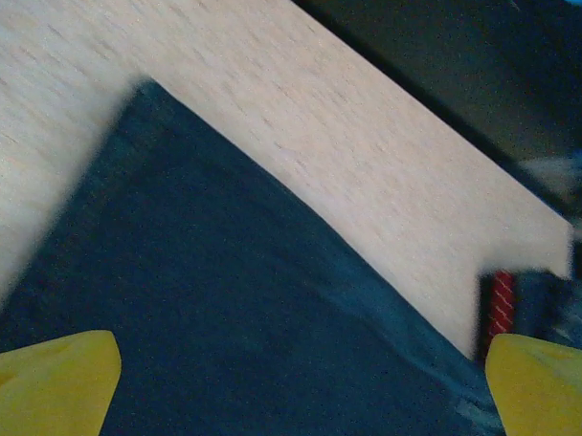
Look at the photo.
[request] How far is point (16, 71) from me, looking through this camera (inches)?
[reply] Point (16, 71) sits about 7.1 inches away.
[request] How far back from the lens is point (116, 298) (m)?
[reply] 0.198 meters or so.
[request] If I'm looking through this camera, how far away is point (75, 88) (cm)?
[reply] Roughly 19.6 centimeters from the viewpoint.
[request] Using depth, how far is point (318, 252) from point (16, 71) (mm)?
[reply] Approximately 209 millimeters.
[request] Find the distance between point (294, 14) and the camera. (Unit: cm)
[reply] Estimated at 28.9 centimeters.
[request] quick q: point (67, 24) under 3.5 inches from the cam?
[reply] No.
